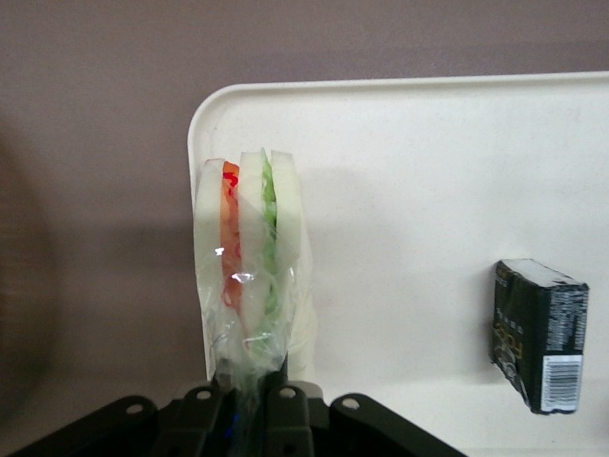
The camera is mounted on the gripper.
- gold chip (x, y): Not in the image
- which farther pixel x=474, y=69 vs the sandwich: Pixel x=474, y=69
